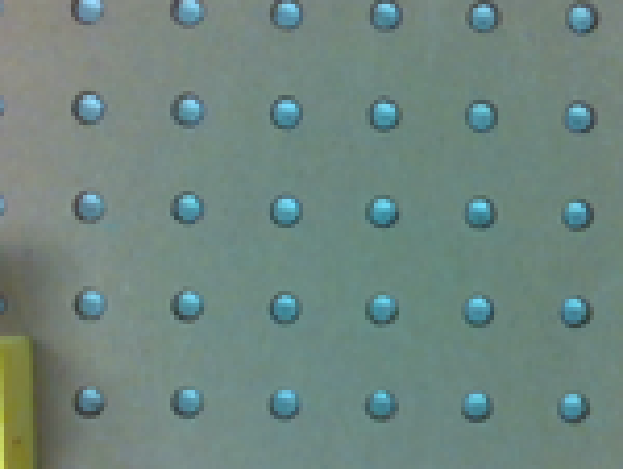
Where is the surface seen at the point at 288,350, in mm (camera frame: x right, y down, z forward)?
(-6, 31, 334)

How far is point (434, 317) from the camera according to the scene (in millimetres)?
332

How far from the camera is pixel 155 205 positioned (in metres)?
0.335

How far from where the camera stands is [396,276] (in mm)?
332

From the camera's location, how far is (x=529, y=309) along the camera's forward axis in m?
0.330

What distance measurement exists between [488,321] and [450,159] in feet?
0.143

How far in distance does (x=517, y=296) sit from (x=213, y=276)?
0.080 metres

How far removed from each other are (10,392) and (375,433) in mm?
93

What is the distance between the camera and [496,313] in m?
0.331

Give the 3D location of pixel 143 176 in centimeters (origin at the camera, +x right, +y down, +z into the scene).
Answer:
(-4.3, -1.5, 33.5)

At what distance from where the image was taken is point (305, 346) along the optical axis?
333 millimetres

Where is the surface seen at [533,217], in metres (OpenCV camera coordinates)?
(0.058, -0.004, 0.330)

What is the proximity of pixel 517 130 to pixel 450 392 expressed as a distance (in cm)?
7.1

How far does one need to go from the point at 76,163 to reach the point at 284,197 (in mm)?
54

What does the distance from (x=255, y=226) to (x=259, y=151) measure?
0.019 meters

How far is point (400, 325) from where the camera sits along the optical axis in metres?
0.332

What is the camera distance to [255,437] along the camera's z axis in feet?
1.098

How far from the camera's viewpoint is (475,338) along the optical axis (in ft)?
1.086
